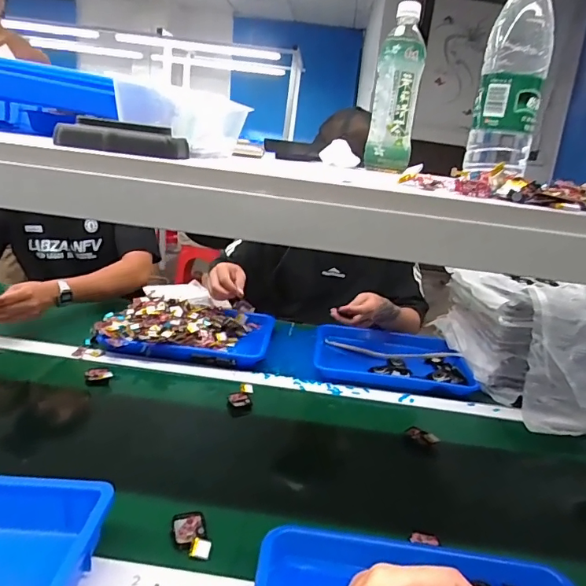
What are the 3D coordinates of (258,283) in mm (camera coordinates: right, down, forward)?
(-85, -25, 1171)

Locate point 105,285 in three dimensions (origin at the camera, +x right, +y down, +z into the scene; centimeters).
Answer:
(-40.8, -1.7, 103.7)

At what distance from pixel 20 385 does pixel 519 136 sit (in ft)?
4.422

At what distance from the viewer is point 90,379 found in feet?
2.637

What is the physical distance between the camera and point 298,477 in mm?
1235

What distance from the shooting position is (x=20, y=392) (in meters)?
1.304

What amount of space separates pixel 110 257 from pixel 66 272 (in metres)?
0.142

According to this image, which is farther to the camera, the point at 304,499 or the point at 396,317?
the point at 304,499

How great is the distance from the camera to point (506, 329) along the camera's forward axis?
29.81 inches

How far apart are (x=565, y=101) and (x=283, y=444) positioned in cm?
169.2

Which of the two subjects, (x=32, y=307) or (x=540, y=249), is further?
(x=32, y=307)

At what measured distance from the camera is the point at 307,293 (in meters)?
1.155

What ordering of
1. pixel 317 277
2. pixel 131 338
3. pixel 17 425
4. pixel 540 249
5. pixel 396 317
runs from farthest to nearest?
pixel 17 425 > pixel 317 277 > pixel 396 317 > pixel 131 338 > pixel 540 249

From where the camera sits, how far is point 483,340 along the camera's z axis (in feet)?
2.716

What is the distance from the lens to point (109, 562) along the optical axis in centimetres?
49.9

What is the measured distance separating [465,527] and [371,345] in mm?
447

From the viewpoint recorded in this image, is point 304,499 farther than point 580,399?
Yes

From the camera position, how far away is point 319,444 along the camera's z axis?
3.864ft

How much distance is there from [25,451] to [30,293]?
2.048 ft

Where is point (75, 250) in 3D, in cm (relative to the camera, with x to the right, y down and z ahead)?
(-56.6, -11.2, 124.1)

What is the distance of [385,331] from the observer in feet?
3.481

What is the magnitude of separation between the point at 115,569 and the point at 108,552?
23mm

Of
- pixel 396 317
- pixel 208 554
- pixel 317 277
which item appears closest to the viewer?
pixel 208 554
